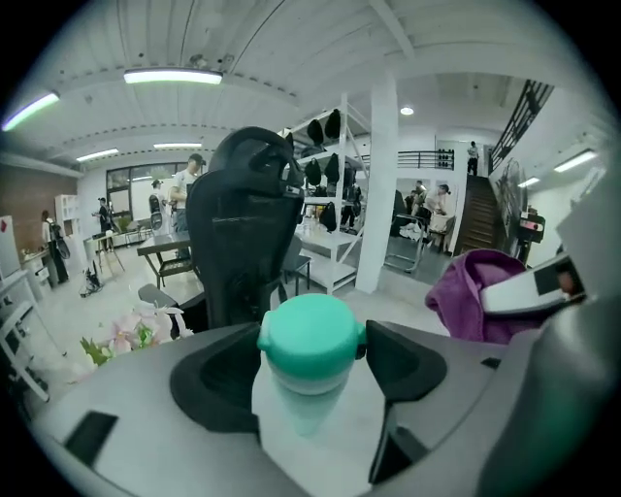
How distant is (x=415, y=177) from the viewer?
5.431m

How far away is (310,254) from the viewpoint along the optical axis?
7.680ft

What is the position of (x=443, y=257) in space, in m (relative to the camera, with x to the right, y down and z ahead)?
(2.361, 0.130, 2.137)

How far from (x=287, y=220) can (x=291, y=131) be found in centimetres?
157.7

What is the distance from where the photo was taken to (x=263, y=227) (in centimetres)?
48.7

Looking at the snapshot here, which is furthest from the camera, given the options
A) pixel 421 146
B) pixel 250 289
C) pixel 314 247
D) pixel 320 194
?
pixel 421 146

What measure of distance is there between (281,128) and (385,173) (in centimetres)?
281.4

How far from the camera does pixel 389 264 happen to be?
1.732m

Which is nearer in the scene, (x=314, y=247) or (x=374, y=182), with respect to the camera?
(x=374, y=182)

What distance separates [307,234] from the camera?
162.9 cm

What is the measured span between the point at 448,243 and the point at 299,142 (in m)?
3.302

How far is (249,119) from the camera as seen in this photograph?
2517 mm

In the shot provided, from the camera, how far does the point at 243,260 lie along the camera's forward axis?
0.445 metres

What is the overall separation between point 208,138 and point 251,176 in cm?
449.3

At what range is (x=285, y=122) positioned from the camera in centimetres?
249.0

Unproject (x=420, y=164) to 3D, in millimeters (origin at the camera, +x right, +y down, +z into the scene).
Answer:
(4819, -3860, 5163)

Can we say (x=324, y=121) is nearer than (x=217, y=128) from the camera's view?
Yes
